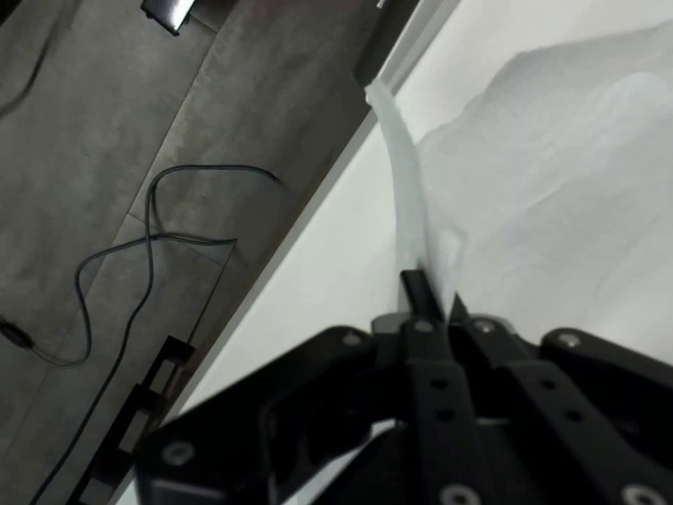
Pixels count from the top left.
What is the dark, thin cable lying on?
The grey floor
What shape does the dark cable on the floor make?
It makes a loose, curving loop that crosses over itself.
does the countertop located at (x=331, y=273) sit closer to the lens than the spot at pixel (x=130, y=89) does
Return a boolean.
True
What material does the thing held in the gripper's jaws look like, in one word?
Tissue
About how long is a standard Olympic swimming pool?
A standard Olympic swimming pool is 50 metres long.
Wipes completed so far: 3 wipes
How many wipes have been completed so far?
So far, 3 wipes have been completed.
